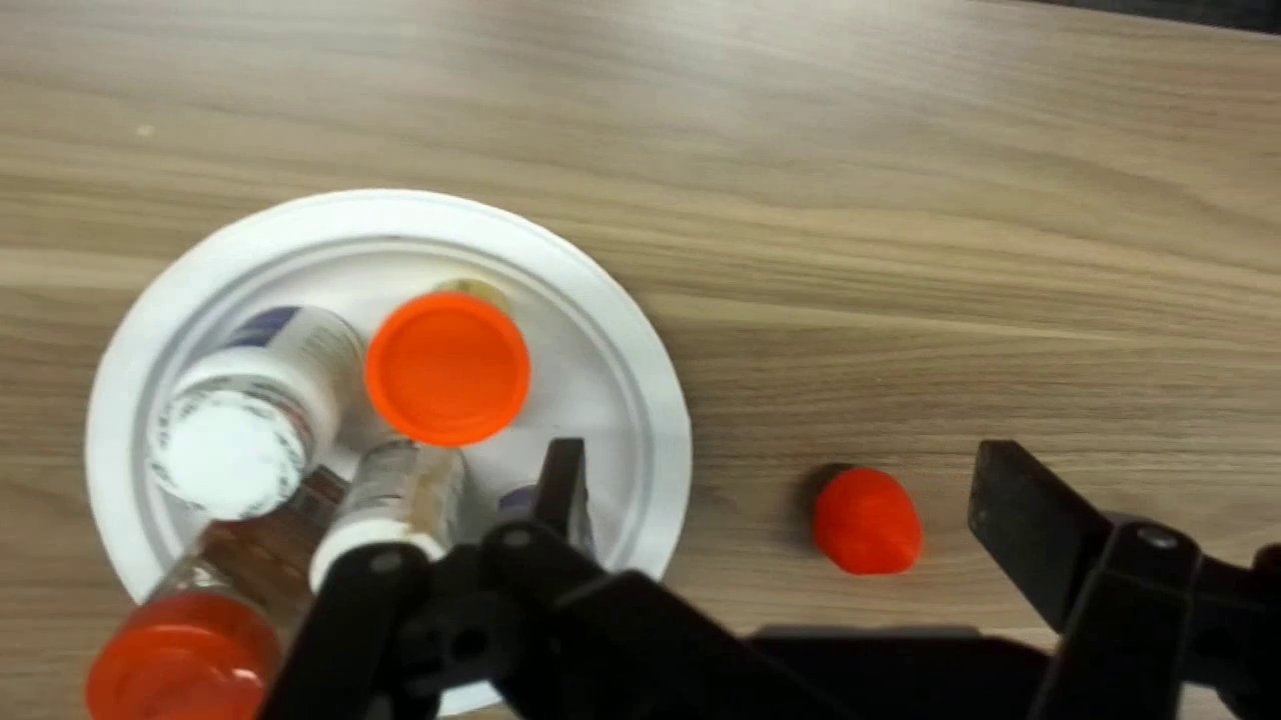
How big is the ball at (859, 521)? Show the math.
Physical span: about 4.3 cm
Edge pixels: (812, 521), (920, 521)
Span in pixels = 920 - 812 = 108 px
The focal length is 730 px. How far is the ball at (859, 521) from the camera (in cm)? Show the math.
Distance from the camera = focal length * physical span / span in pixels = 730 * 4.3 / 108 = 29.1 cm
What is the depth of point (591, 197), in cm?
27.7
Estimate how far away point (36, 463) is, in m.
0.27
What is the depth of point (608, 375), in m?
0.29
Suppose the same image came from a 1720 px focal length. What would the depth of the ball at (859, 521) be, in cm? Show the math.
Distance from the camera = focal length * physical span / span in pixels = 1720 * 4.3 / 108 = 68.5 cm
